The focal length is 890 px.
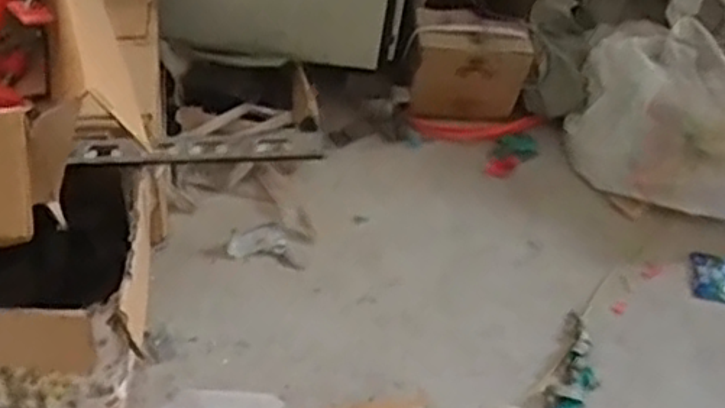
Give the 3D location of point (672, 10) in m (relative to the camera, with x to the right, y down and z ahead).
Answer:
(0.739, -0.461, 2.198)

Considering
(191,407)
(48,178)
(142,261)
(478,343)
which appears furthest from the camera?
(478,343)

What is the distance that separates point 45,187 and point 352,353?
0.736 meters

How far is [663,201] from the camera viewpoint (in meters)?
1.915

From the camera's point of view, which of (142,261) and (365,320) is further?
(365,320)

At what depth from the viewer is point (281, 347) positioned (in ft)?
5.444

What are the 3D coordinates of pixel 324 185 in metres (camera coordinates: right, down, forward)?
(-0.081, -0.038, 1.898)

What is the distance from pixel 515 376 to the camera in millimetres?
1672

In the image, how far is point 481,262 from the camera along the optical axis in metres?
1.861

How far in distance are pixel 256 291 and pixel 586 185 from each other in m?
0.755

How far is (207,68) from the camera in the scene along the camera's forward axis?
1.919 meters

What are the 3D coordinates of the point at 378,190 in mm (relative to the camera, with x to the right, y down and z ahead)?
(34, -29, 1924)

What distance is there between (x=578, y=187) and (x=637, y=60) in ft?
0.944

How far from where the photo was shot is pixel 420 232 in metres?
1.881

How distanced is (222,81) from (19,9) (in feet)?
2.650

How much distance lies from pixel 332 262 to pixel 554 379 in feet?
1.626

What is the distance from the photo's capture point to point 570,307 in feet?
5.851

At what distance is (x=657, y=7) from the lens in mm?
2438

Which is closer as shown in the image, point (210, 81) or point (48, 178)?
point (48, 178)

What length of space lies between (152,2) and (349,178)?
0.553 metres

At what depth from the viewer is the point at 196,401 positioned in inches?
61.74

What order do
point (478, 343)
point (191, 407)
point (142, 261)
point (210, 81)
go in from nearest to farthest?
point (142, 261) < point (191, 407) < point (478, 343) < point (210, 81)
